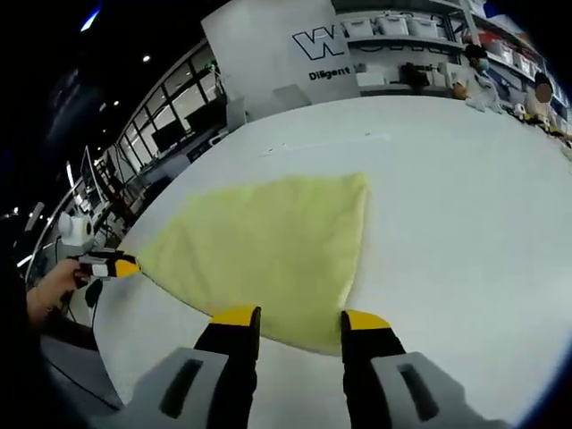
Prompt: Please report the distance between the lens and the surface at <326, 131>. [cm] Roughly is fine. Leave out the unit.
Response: 42

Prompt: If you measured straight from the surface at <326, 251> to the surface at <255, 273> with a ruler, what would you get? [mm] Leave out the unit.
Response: 71

